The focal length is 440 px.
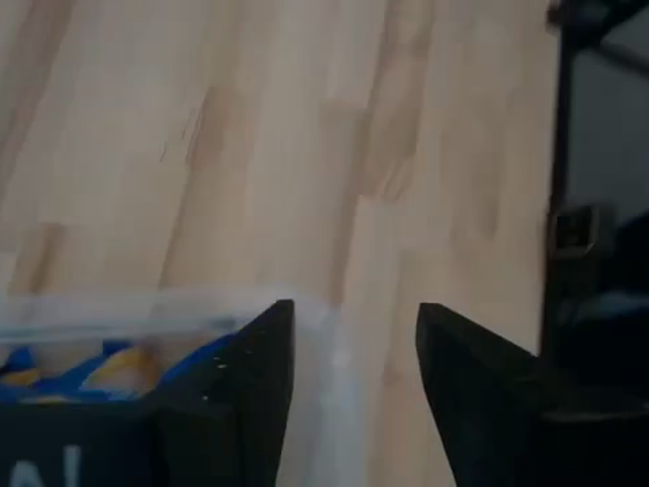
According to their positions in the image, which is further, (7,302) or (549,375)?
(7,302)

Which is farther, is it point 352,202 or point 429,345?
point 352,202

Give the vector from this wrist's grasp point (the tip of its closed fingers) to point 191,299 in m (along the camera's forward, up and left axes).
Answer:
(0.217, -0.022, 0.109)

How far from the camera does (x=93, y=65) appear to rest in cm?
33.1

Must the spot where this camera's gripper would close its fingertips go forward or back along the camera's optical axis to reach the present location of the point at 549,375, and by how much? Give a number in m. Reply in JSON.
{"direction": "back", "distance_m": 0.042}

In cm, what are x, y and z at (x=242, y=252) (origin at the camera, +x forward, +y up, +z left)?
(34.3, -0.7, 6.4)

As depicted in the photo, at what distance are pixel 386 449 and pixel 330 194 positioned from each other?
0.215m

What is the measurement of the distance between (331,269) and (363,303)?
3.9 centimetres

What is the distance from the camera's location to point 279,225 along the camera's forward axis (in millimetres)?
355

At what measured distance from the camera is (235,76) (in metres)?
0.364

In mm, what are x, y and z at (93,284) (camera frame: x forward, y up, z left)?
(308, -29, 163)

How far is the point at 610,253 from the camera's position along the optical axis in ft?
1.306

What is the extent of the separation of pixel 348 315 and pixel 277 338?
283 millimetres

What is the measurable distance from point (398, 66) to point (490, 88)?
10.2cm

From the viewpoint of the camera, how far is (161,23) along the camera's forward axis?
1.154 ft

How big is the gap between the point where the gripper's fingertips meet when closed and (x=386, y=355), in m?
0.270

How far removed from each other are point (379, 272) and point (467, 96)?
20.1cm

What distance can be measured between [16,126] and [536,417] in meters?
0.368

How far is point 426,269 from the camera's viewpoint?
0.389 m

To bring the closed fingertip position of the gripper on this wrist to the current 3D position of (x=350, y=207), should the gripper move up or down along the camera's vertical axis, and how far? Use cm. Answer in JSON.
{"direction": "up", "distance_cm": 5.1}

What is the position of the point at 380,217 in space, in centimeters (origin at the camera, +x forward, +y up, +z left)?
(38.3, 2.3, -4.9)

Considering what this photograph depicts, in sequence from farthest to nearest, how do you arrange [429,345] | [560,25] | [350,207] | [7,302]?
1. [560,25]
2. [350,207]
3. [7,302]
4. [429,345]

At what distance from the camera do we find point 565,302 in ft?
1.351

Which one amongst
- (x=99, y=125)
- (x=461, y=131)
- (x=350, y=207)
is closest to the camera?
(x=99, y=125)

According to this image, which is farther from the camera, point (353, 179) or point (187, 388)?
point (353, 179)

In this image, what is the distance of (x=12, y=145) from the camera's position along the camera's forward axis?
0.306 meters

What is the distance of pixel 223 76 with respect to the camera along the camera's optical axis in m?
0.361
